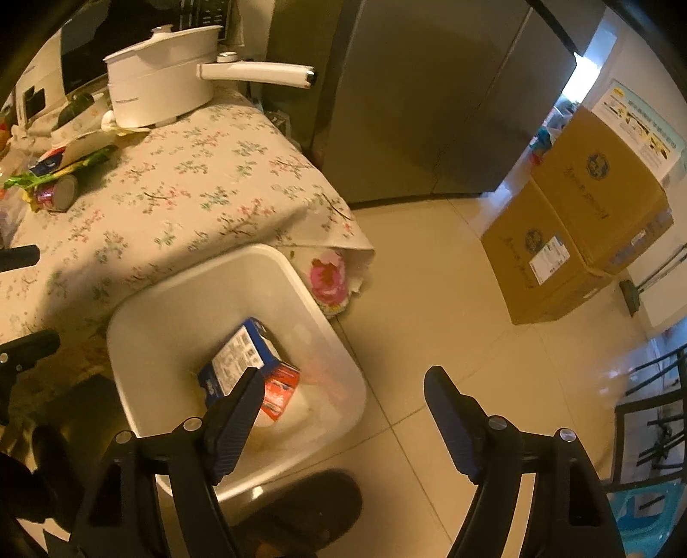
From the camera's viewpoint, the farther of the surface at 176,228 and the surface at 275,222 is the surface at 275,222.
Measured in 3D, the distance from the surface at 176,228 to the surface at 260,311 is 199 mm.
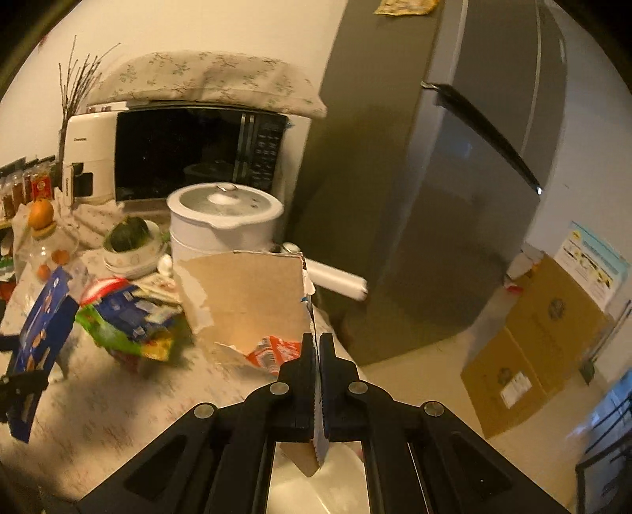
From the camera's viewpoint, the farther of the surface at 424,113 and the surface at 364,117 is the surface at 364,117.
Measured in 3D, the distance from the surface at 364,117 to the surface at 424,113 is 209 mm.
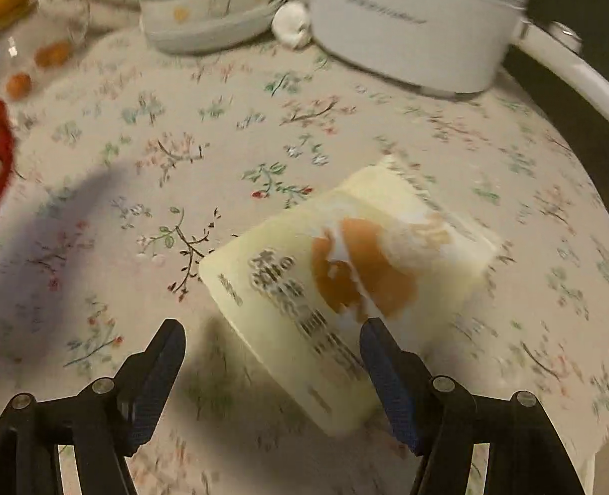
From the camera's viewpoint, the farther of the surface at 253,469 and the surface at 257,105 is the surface at 257,105.
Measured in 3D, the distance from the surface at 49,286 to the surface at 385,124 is 262 mm.
